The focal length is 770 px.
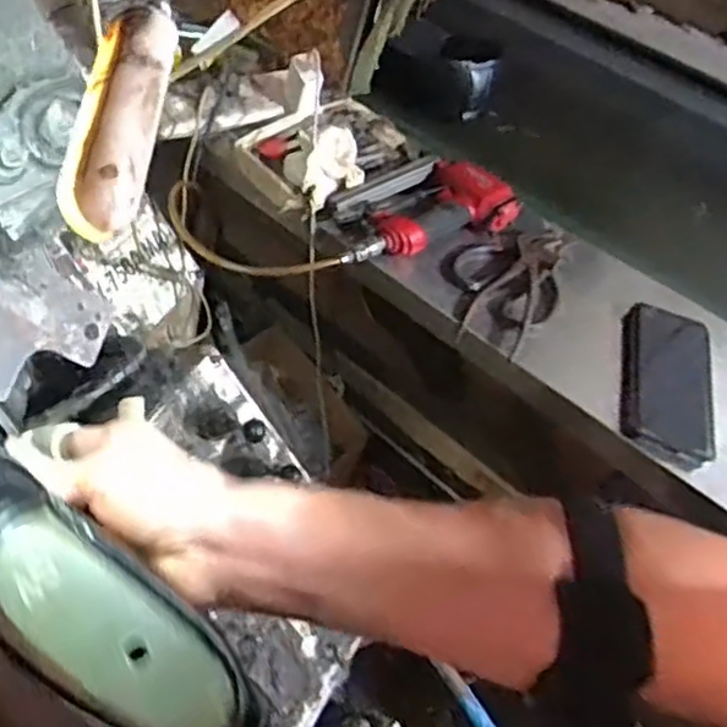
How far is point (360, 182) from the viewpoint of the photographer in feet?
3.39

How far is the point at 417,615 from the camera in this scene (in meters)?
0.41

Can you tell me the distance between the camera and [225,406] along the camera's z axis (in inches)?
32.71

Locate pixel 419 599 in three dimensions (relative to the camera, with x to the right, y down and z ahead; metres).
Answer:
(0.018, 0.104, 0.412)

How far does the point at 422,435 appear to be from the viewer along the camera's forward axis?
64.13 inches

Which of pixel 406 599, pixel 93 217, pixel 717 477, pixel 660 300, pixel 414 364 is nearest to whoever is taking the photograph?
pixel 93 217

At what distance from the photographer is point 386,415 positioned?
1.65 m

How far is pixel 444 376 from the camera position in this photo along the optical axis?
64.28 inches

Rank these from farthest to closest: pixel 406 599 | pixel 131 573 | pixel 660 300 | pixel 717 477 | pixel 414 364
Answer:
pixel 414 364 → pixel 660 300 → pixel 717 477 → pixel 406 599 → pixel 131 573

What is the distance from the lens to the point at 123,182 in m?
0.21

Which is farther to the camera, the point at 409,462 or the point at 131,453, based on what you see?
the point at 409,462

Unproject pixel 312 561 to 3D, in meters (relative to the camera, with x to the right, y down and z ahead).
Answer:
(-0.030, 0.091, 0.407)

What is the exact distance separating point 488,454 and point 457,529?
1242 millimetres

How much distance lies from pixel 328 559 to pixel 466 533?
0.07 metres

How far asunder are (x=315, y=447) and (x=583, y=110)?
0.71m

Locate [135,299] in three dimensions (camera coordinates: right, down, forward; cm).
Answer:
(-32.7, -8.9, 106.9)

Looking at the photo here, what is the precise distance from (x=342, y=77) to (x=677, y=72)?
57.7 centimetres

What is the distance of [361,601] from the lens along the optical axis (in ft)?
1.34

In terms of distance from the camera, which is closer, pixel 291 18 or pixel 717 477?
pixel 717 477

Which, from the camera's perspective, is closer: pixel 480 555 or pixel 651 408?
pixel 480 555

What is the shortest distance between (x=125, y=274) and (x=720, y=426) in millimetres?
719

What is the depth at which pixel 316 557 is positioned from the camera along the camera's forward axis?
0.41 m

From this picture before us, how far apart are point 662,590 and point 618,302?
66.6 cm
